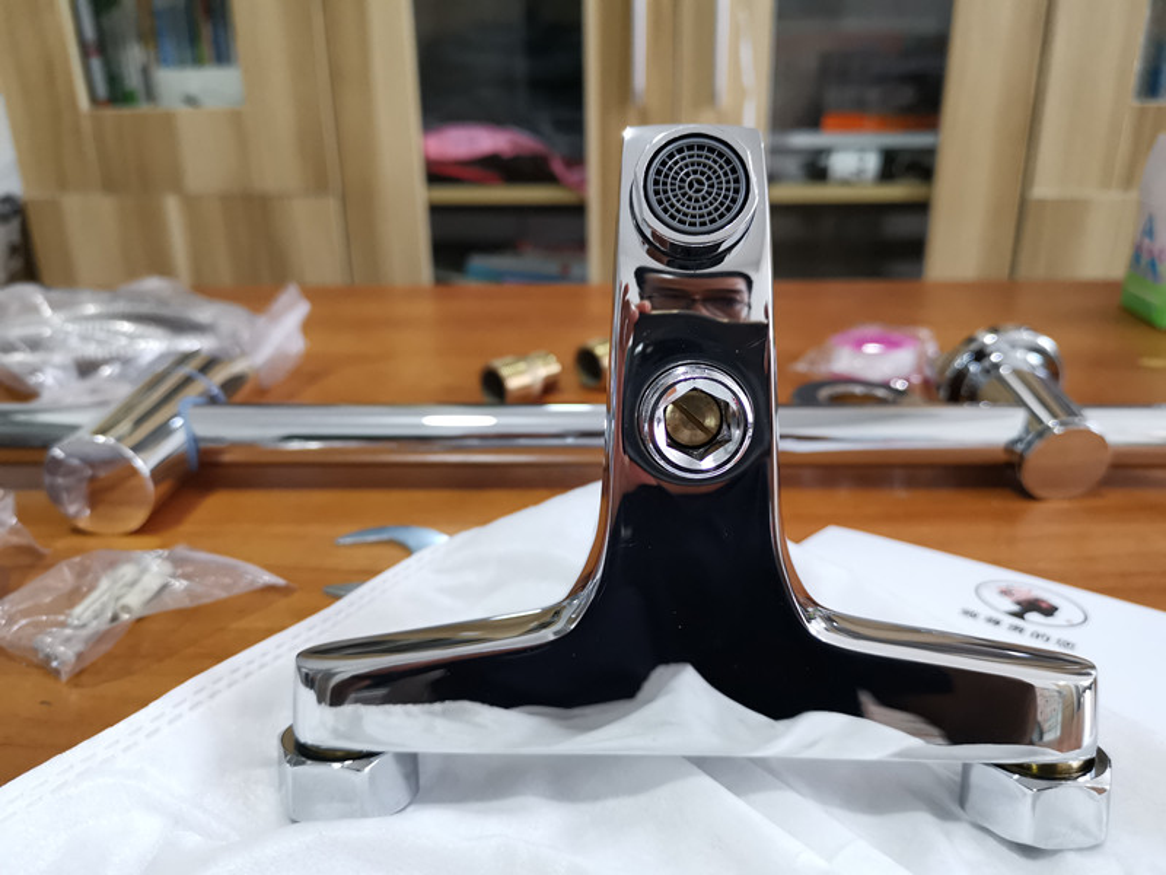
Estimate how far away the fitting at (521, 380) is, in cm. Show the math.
Endpoints: (480, 383), (561, 371)
Actual span ≈ 4.5 cm
Span in pixels = sqrt((561 - 480)^2 + (383 - 371)^2) = 82 px
Focal length ≈ 910 px
Distance = focal length * actual span / span in pixels = 910 * 4.5 / 82 = 49.9 cm
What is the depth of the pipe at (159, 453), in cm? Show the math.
Endpoints: (56, 508), (249, 368)
Actual span ≈ 10.6 cm
Span in pixels = sqrt((249 - 56)^2 + (508 - 368)^2) = 238 px
Distance = focal length * actual span / span in pixels = 910 * 10.6 / 238 = 40.5 cm
